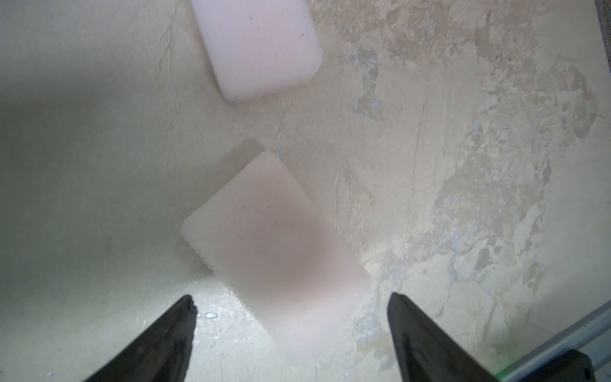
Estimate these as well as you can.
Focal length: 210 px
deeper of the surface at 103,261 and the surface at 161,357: The surface at 103,261.
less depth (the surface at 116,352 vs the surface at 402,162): The surface at 116,352.
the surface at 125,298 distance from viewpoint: 13.1 centimetres.
